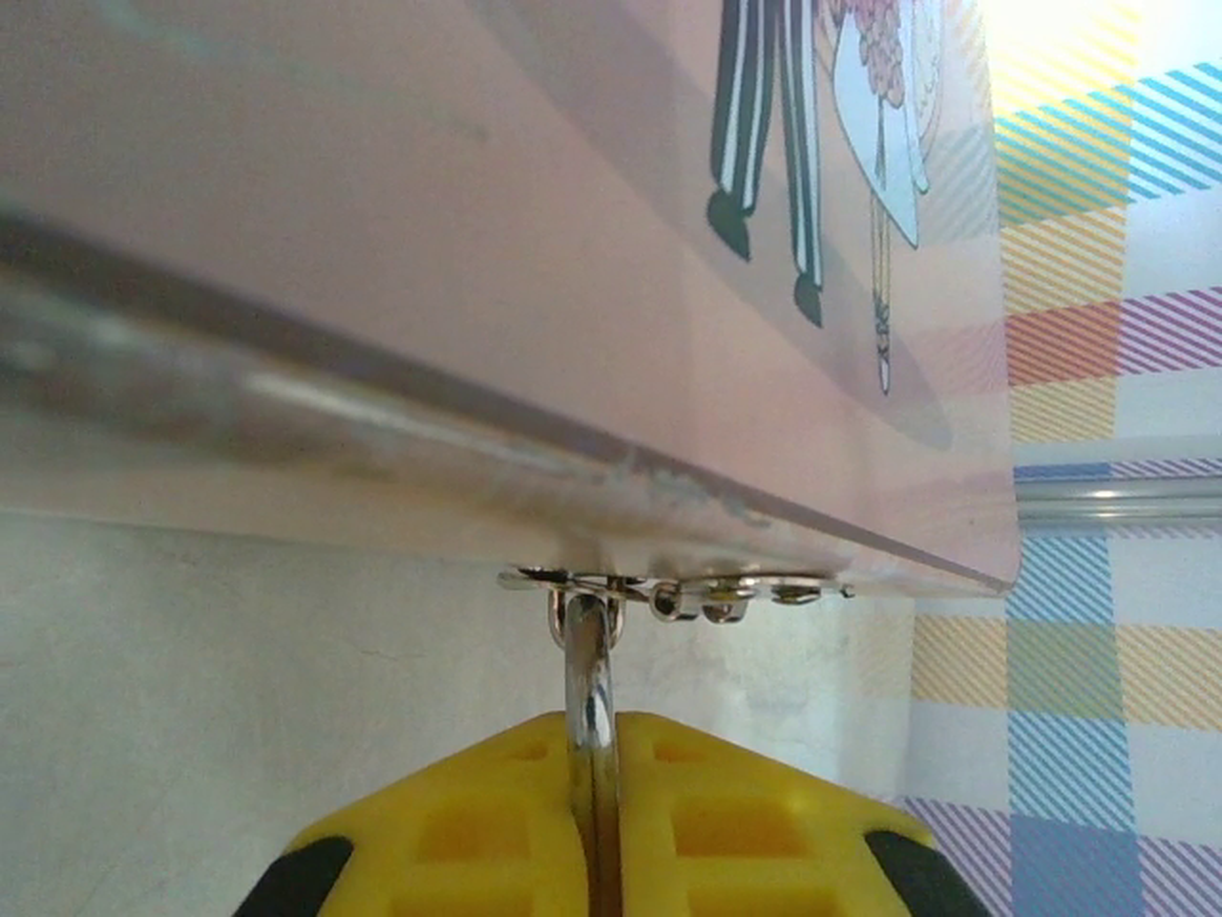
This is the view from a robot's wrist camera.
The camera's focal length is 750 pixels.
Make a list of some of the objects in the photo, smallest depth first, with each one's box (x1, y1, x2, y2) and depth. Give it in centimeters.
1. plaid tablecloth: [907, 0, 1222, 917], 63.5 cm
2. metal rod: [1018, 478, 1222, 525], 68.6 cm

